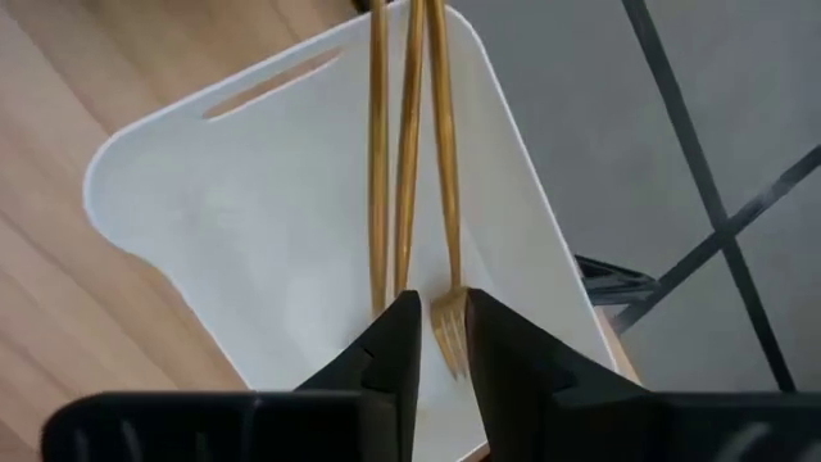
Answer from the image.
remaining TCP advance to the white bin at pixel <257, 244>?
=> Roughly 0.096 metres
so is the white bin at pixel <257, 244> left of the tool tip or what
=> Yes
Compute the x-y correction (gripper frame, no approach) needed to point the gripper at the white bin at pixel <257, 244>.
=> Left by 0.086 metres / down by 0.023 metres
